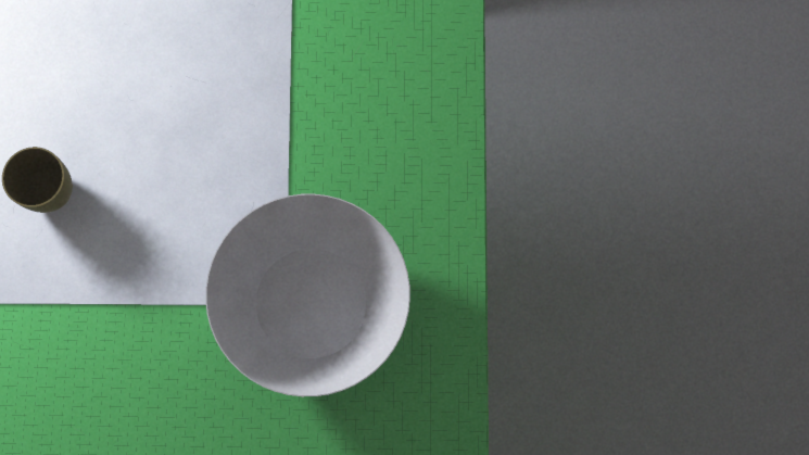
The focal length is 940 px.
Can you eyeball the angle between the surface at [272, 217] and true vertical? 23 degrees.
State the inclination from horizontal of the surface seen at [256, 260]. 49 degrees.
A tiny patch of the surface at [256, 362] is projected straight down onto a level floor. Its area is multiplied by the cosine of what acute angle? 58 degrees.
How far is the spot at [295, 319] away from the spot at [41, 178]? 0.270 m.
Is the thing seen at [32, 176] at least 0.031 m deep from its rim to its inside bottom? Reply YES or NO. YES.
